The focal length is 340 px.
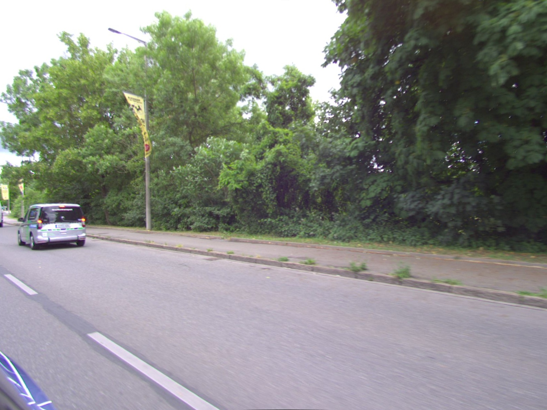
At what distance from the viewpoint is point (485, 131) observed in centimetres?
734

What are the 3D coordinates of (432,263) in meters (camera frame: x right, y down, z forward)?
(3.55, 1.27, 7.50)

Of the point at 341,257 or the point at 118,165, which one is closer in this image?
the point at 341,257

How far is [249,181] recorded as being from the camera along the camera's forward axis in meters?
14.5

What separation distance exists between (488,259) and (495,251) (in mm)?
824

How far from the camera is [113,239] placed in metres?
16.9

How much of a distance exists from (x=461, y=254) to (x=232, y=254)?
20.2 ft

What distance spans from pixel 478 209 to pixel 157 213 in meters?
17.3

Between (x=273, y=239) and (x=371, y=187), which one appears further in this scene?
(x=273, y=239)

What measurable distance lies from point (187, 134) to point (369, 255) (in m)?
15.4

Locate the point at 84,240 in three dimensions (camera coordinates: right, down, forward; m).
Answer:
(-7.20, 1.30, 13.37)

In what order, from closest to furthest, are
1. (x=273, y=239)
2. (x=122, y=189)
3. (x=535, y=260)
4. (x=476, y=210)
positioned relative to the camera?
(x=535, y=260)
(x=476, y=210)
(x=273, y=239)
(x=122, y=189)

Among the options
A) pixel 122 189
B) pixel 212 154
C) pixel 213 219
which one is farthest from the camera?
pixel 122 189

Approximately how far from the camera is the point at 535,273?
20.2 feet

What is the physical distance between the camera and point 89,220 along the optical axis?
13412 millimetres

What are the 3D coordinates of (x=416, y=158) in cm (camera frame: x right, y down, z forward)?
(403, -129, 944)

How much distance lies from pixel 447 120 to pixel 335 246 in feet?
15.5

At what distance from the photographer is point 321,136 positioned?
1257 centimetres

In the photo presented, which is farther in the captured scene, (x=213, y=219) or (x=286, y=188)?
(x=213, y=219)

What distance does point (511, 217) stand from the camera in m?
8.61

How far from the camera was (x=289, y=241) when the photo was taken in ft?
39.4

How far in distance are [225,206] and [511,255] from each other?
40.8 feet

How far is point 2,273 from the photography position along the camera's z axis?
815cm
